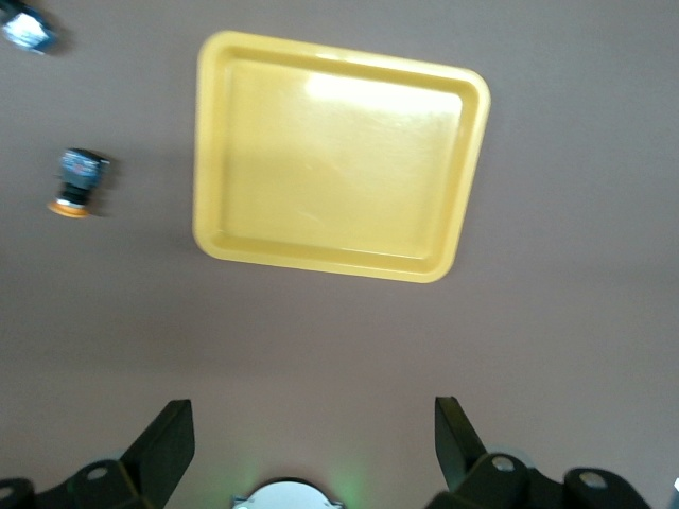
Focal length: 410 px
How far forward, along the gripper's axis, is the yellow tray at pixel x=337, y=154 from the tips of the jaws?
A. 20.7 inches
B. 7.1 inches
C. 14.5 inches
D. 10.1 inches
C. 14.5 inches
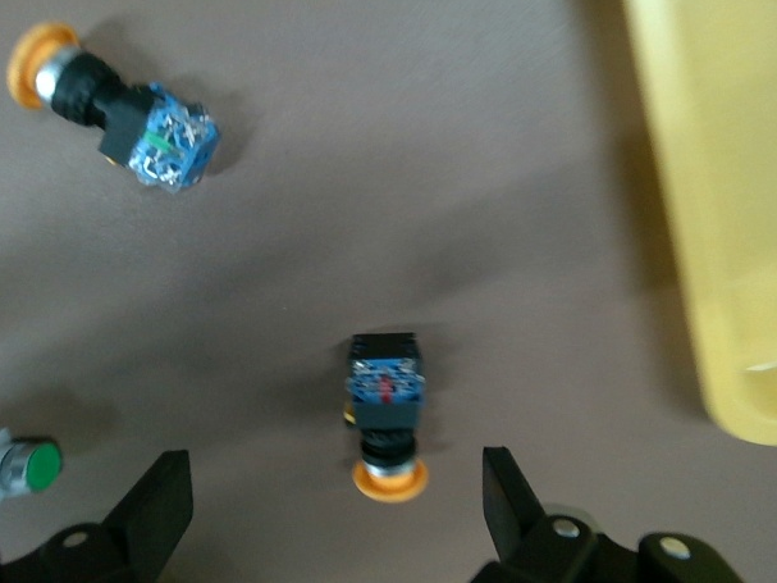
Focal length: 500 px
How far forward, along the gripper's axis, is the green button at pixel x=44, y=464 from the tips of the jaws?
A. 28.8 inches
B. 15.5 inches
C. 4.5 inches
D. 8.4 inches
C. 4.5 inches
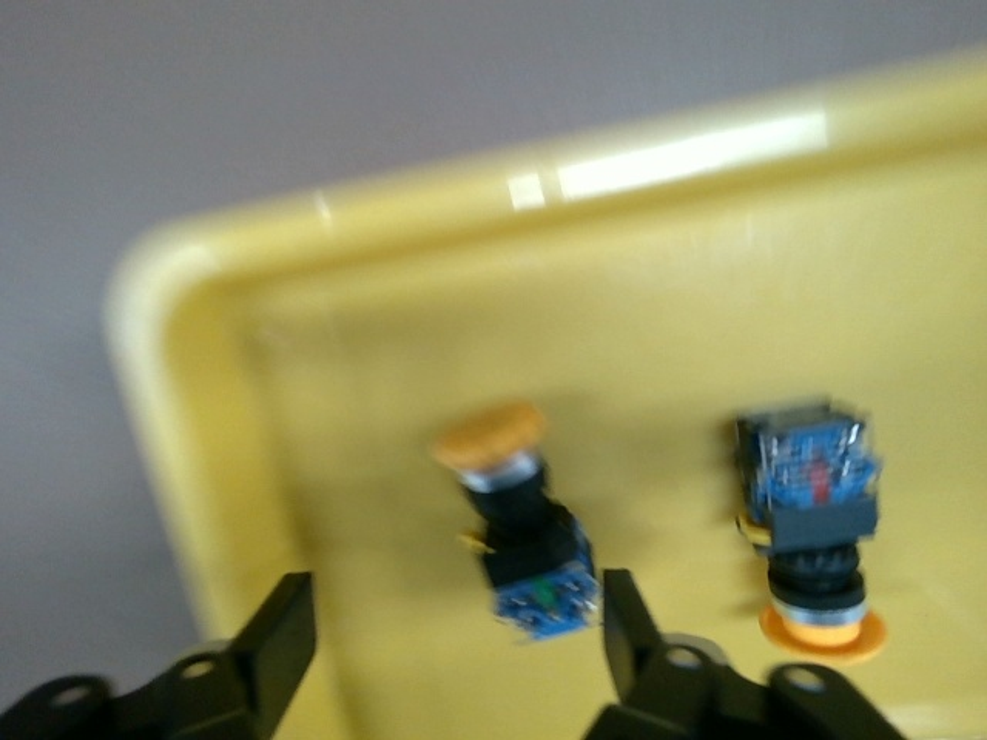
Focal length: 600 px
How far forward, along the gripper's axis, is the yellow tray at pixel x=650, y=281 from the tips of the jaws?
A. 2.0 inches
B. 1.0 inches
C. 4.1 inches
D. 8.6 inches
A. 2.0 inches
